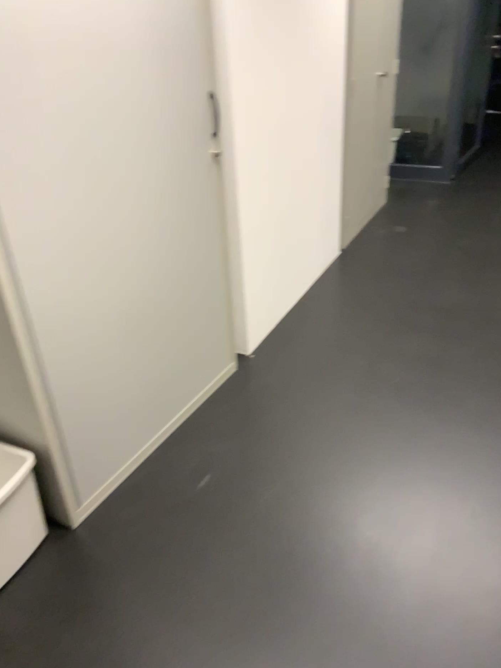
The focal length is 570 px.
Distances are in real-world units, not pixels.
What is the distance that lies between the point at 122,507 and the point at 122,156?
1.11 m

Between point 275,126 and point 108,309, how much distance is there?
52.3 inches

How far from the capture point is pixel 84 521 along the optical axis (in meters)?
1.82

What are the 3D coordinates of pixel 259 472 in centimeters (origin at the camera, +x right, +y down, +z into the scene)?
(3, 48, 198)

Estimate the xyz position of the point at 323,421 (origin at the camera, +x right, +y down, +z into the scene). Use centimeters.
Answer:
(28, 34, 220)

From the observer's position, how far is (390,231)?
154 inches

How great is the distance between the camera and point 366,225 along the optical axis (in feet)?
13.2

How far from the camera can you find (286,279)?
3.03 metres

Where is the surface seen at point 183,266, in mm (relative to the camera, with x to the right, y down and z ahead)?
(-242, -247, 2059)

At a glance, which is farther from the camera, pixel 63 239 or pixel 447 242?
pixel 447 242

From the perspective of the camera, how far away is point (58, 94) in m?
1.40

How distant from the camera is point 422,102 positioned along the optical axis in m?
4.54

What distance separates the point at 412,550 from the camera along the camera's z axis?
1.66 meters

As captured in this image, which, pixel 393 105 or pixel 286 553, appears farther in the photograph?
pixel 393 105

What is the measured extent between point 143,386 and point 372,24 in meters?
2.93

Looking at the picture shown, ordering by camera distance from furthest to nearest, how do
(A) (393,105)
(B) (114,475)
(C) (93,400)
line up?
1. (A) (393,105)
2. (B) (114,475)
3. (C) (93,400)

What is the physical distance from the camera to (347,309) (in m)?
2.96

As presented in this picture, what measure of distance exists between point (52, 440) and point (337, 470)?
95 cm

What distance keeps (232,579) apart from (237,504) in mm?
279

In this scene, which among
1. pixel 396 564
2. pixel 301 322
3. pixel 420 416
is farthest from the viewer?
pixel 301 322

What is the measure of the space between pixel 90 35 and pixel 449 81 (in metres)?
3.74

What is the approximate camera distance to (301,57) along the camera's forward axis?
2731 millimetres

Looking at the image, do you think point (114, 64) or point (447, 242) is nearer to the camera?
point (114, 64)
